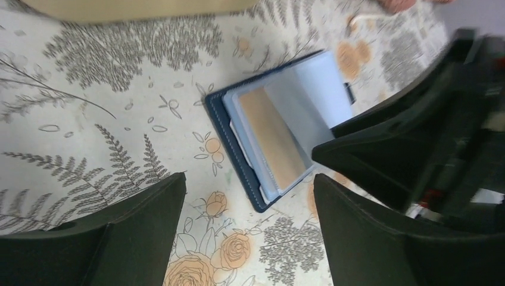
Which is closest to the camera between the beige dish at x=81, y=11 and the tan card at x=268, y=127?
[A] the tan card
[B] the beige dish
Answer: B
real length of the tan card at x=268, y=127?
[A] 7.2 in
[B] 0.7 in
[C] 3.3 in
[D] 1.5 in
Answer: C
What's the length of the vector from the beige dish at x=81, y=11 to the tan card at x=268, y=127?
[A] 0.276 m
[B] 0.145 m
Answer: B
